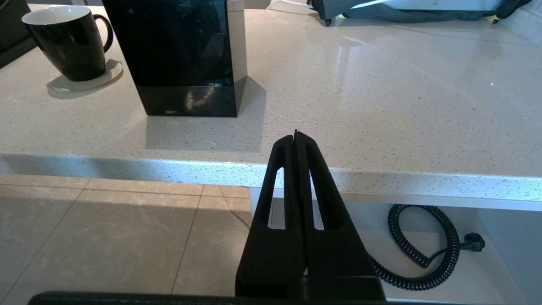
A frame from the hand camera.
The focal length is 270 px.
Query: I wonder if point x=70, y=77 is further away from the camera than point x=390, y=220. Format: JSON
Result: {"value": false}
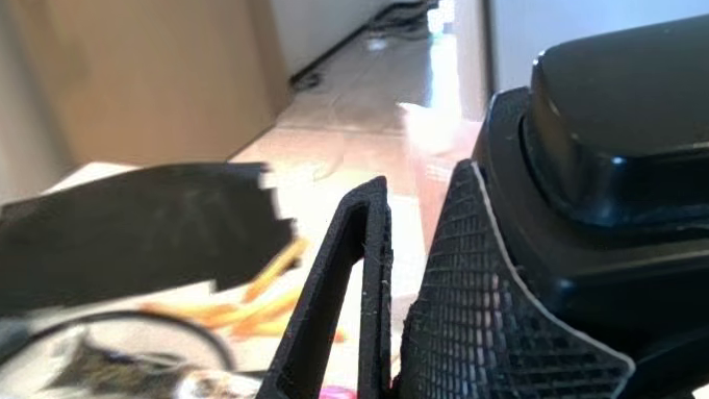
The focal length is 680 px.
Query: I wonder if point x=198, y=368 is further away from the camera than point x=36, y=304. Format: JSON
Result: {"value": false}
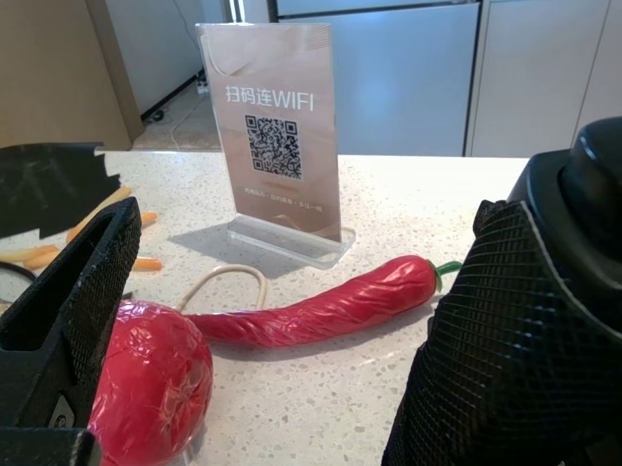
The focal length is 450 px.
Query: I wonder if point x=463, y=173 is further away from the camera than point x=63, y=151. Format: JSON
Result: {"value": false}
